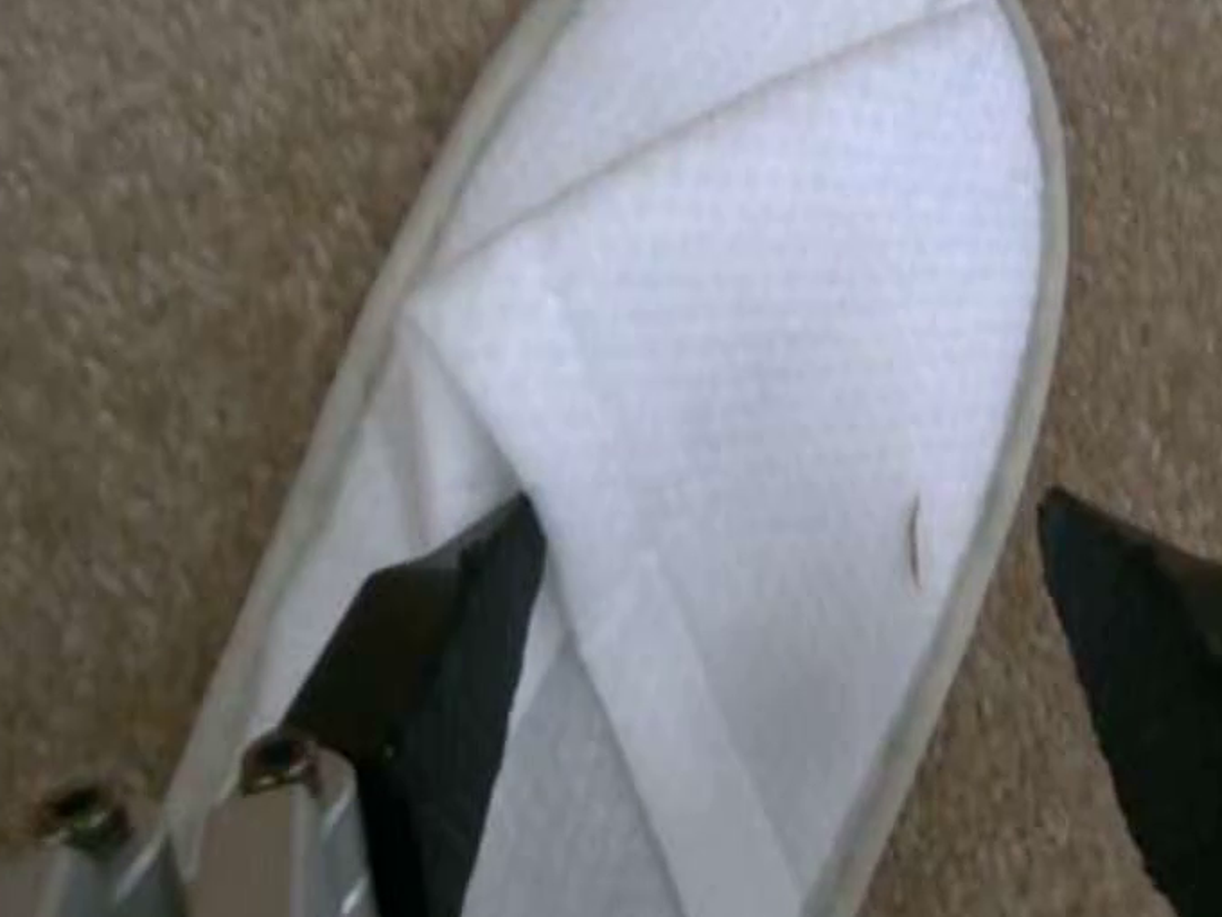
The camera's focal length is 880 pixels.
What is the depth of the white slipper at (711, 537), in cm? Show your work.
Physical size ≈ 11.5 cm
Opposite edges: (333, 384), (966, 640)
Apparent size = √((966 − 333)² + (640 − 384)²) = 683 px
Depth = focal length × physical size / apparent size = 880 × 11.5 / 683 = 14.8 cm
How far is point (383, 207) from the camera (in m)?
0.157
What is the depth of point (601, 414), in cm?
13.8
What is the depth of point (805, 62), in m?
0.164
